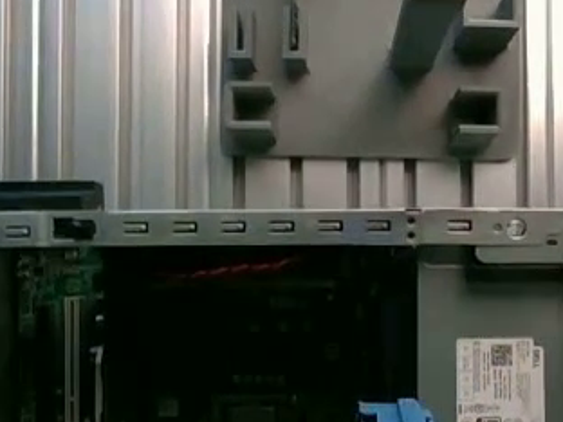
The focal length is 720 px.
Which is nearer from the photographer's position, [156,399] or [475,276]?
[475,276]

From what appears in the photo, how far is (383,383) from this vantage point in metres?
0.47

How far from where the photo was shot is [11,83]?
53.1 centimetres

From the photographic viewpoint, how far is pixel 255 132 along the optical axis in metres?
0.47

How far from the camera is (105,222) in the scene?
1.100ft

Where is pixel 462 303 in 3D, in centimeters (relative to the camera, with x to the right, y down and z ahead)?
(8.7, 4.4, 33.3)

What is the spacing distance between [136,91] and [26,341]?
18.6 cm

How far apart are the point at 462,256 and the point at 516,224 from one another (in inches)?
1.17

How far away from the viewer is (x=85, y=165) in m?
0.52

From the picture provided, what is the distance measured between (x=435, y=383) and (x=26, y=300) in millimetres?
292

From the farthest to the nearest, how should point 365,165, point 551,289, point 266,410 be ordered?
point 365,165
point 266,410
point 551,289

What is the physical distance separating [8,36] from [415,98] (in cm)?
28.7

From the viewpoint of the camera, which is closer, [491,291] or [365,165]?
[491,291]

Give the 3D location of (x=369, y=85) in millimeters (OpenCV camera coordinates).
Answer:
(61, -86, 500)

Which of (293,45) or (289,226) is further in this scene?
(293,45)

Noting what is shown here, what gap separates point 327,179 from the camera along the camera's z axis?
1.644 feet

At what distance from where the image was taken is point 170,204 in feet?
1.67

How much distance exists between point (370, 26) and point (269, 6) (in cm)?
7.1

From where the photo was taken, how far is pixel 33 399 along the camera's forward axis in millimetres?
482

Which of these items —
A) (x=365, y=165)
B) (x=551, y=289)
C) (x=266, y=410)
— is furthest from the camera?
(x=365, y=165)

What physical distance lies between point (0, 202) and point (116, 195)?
0.15 meters

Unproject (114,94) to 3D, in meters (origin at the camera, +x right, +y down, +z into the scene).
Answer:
(-0.114, -0.079, 0.521)

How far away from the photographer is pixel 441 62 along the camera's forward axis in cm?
49.9
